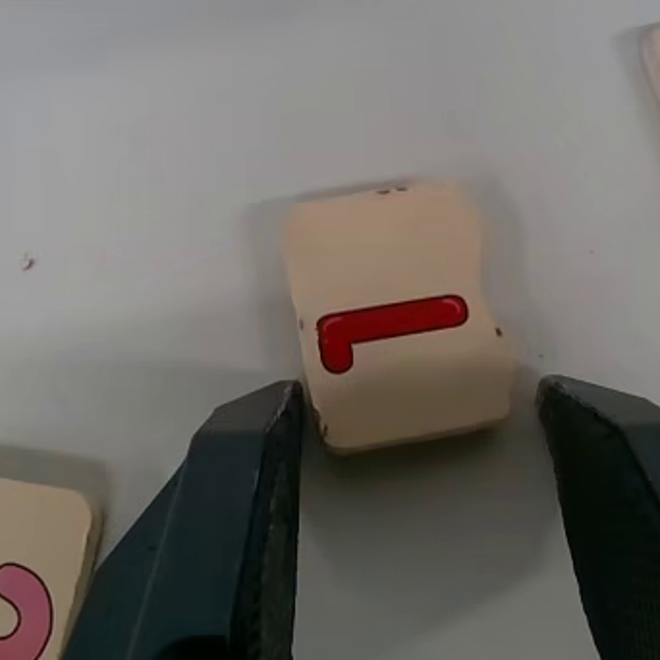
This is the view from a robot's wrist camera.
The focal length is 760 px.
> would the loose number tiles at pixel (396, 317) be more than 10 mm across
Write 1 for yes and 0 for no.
1
